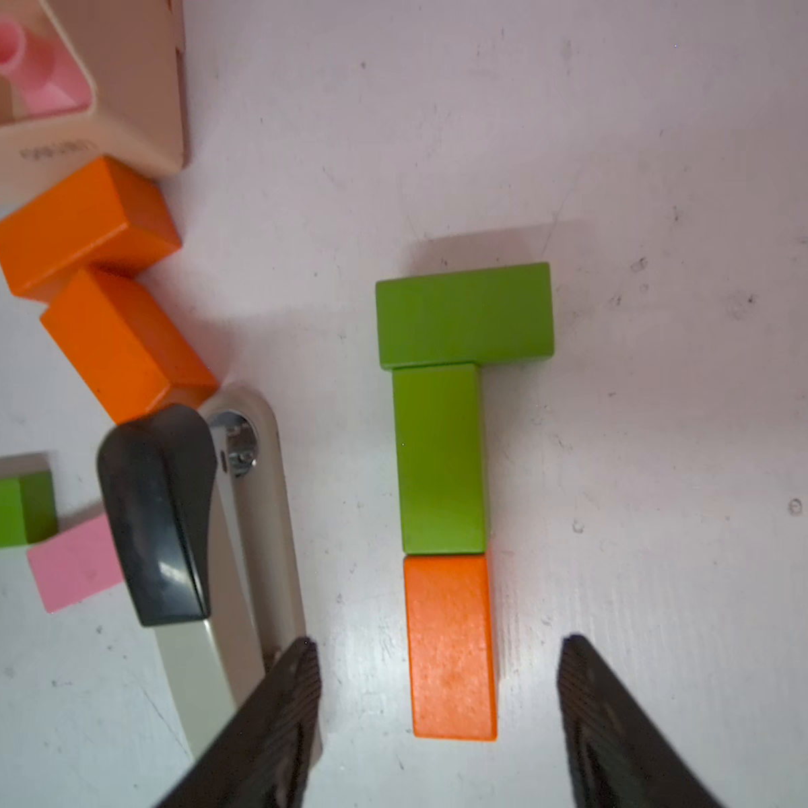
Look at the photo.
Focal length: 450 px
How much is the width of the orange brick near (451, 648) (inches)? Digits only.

1.2

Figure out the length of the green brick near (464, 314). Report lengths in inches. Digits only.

2.4

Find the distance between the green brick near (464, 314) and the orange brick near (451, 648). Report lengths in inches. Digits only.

4.2

